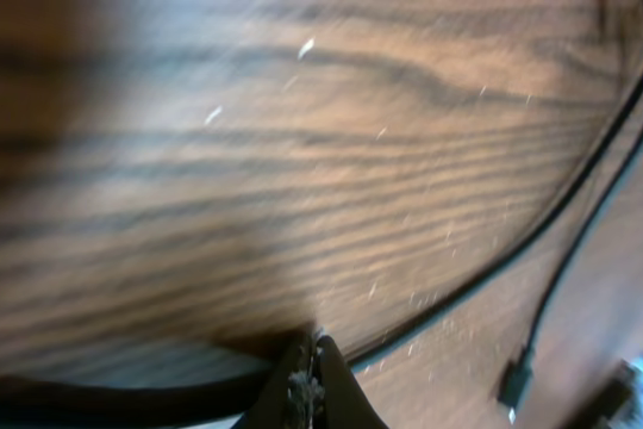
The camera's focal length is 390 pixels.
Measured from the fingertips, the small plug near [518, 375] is 17.3 cm away.
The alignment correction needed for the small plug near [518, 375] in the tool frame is 11.3 cm right and 10.2 cm down.
